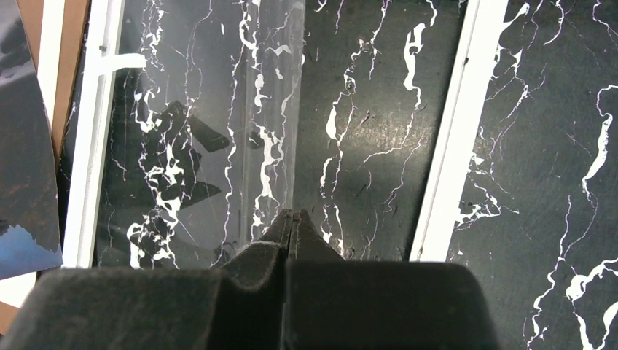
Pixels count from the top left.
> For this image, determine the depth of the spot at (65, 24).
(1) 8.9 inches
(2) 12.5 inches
(2)
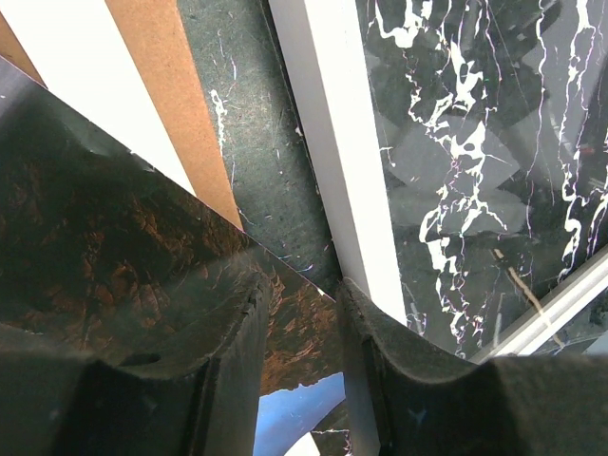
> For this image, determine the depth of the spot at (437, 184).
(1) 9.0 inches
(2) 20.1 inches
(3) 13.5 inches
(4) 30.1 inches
(1)
